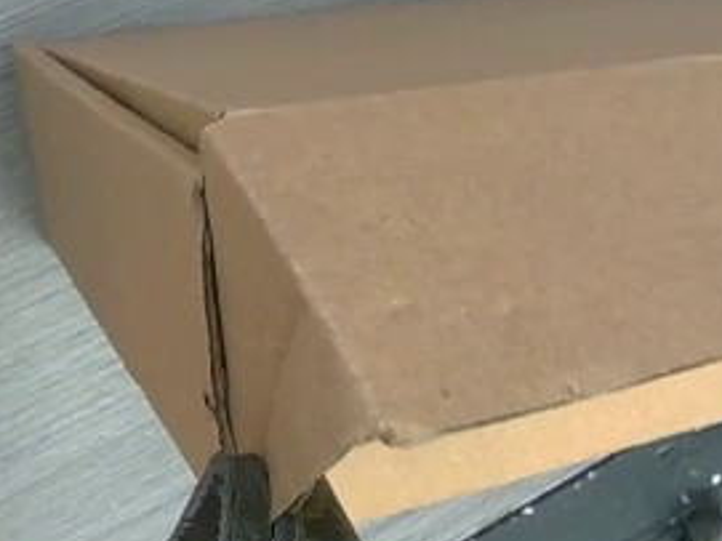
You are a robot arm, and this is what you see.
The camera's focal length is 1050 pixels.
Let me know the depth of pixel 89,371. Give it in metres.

Approximately 0.327 m.

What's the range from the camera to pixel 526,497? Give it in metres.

Approximately 0.410 m.

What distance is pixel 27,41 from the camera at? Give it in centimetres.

Approximately 30.1 cm.

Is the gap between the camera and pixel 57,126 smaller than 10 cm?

No.

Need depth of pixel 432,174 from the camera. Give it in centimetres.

Approximately 14.9 cm.

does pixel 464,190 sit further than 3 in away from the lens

Yes.

